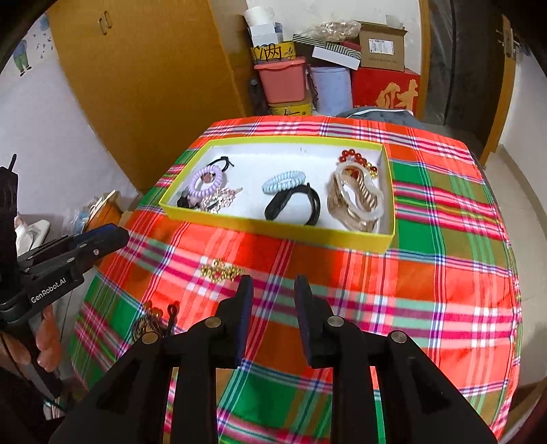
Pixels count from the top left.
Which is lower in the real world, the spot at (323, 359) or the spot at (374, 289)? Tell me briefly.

The one that's lower is the spot at (374, 289).

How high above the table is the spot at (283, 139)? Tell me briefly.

Relative to the table, the height of the spot at (283, 139) is 0.026 m.

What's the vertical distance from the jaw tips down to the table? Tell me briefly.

The fingertips are 0.061 m off the table.

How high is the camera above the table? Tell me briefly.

The camera is 0.186 m above the table.

